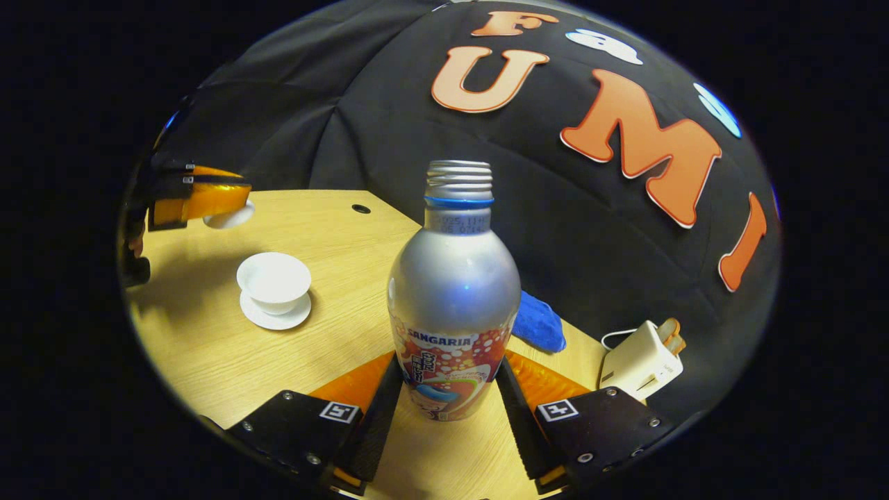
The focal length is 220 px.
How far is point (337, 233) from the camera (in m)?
0.410
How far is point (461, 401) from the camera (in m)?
0.105
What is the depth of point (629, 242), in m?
0.322
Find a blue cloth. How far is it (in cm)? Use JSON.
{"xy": [542, 339], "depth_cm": 33.9}
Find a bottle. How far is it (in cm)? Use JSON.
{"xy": [455, 287], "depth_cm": 7.6}
